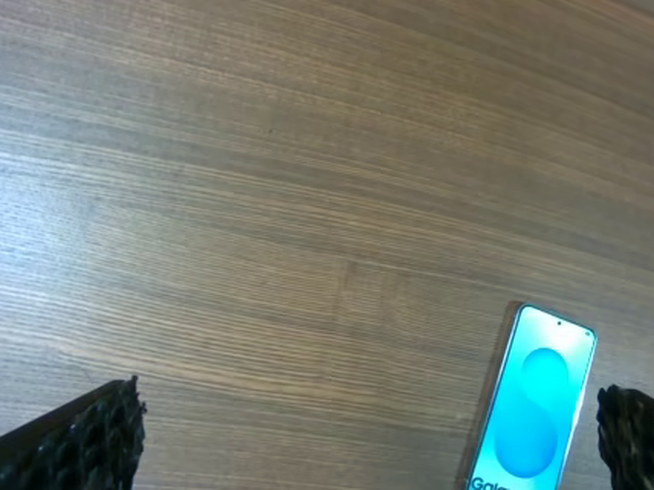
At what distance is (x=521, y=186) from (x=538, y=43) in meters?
0.13

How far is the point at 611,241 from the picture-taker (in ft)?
1.26

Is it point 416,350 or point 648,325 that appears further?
point 648,325

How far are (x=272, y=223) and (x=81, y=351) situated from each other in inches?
5.48

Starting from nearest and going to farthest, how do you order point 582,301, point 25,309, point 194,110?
point 25,309, point 194,110, point 582,301

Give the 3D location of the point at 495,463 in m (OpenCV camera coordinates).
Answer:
(0.120, 0.155, 0.343)

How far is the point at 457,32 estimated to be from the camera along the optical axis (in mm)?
381

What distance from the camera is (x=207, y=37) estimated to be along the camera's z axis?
1.145 ft

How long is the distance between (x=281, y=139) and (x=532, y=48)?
8.81 inches

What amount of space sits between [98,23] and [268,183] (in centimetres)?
15.1

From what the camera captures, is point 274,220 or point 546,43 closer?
point 274,220

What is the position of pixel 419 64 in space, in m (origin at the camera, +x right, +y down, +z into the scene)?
(0.072, -0.139, 0.373)

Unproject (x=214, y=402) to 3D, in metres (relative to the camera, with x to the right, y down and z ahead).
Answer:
(-0.070, 0.100, 0.326)

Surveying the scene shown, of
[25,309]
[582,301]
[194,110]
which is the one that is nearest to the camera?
[25,309]

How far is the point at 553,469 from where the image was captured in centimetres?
34.8

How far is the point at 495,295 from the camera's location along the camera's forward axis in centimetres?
36.4

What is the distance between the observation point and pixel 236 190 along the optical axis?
0.34m

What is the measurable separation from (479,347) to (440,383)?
0.130 ft

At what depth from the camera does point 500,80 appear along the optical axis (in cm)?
38.3

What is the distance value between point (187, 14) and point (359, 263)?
0.686ft

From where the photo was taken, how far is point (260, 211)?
1.125ft

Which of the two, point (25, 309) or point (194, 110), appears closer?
point (25, 309)

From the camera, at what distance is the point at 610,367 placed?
1.225 ft
